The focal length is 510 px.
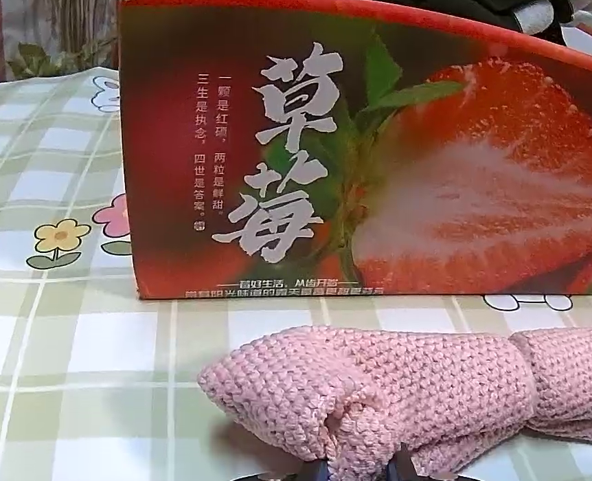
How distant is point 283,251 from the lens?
0.21m

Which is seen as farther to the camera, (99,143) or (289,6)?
(99,143)

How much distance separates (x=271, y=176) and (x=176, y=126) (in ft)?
0.13

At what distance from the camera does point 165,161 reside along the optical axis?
0.589 ft

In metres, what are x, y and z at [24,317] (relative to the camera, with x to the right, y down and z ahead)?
(-0.121, 0.029, 0.203)

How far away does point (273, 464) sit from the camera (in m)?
0.16

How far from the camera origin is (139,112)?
167 mm

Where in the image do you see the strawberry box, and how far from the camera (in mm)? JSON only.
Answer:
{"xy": [399, 165], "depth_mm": 191}

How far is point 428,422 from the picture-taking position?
0.15 m

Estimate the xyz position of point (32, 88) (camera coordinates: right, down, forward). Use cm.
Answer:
(-24.7, -15.0, 42.3)

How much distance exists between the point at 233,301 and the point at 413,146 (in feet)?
0.33

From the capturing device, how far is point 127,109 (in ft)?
0.55

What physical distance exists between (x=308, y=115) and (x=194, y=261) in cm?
7.5

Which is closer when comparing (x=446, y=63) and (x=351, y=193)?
(x=446, y=63)

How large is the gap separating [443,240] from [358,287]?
0.04 meters

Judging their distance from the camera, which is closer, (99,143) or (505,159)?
(505,159)

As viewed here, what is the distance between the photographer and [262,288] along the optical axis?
222 millimetres

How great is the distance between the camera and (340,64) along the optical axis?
0.544 feet
